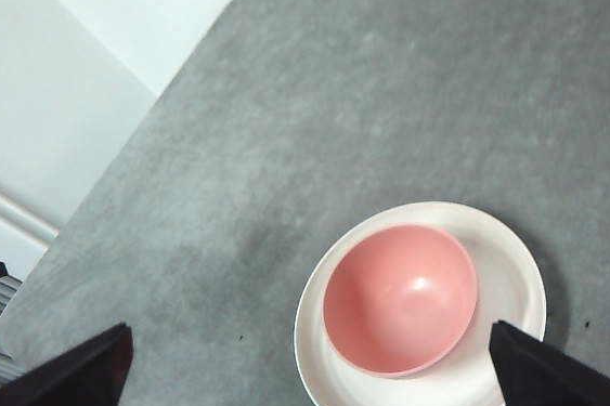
**Question:** Teleop here, how wide is the bowl so I can set the jaws?
A. 6.9 cm
B. 34.1 cm
C. 20.1 cm
D. 11.8 cm
**Answer:** D

**Question:** What depth does the camera see the bowl at?
A. 84.3 cm
B. 41.3 cm
C. 172.0 cm
**Answer:** B

**Question:** please estimate depth for the plate
A. 35.0 cm
B. 73.9 cm
C. 16.6 cm
**Answer:** A

